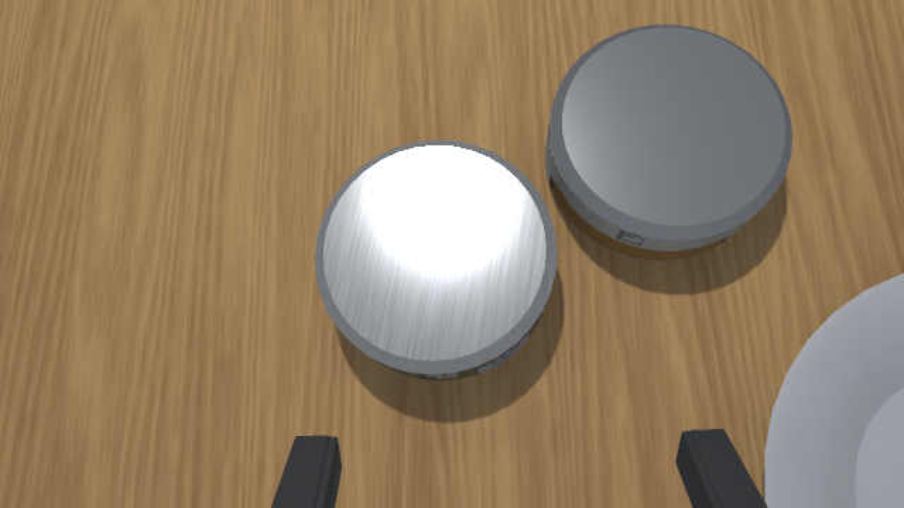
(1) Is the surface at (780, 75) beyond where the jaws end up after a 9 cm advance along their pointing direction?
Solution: yes
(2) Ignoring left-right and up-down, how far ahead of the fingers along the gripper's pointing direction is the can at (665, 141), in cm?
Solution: 12.1 cm from the fingertips.
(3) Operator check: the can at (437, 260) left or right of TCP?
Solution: Confirmed: left.
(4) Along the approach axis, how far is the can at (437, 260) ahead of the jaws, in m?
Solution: 0.095 m.
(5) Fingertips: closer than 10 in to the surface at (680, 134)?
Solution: yes
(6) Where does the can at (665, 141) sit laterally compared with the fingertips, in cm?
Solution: It comes to 6.3 cm right.
